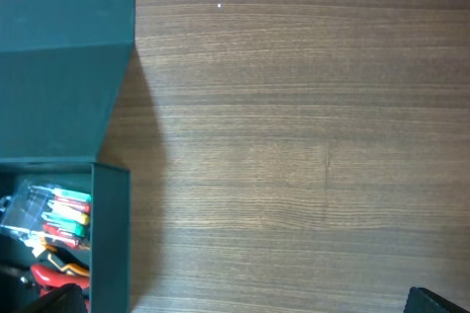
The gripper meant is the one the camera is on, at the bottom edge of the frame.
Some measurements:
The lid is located 38.4 cm from the end effector's fingertips.
